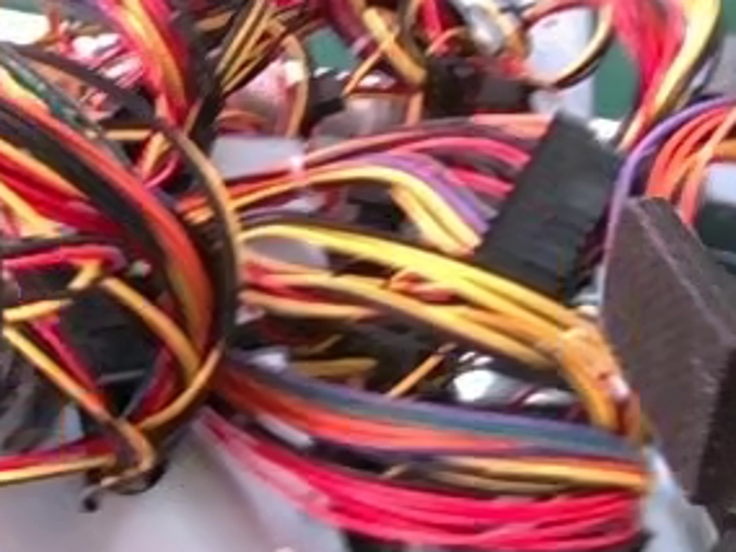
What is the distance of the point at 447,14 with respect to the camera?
1.149ft

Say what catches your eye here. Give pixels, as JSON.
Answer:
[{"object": "tangled wires", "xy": [364, 312]}]

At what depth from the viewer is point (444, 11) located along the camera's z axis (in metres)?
0.350

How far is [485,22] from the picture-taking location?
34.7 cm

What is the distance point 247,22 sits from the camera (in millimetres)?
322

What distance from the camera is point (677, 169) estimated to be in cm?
27.7
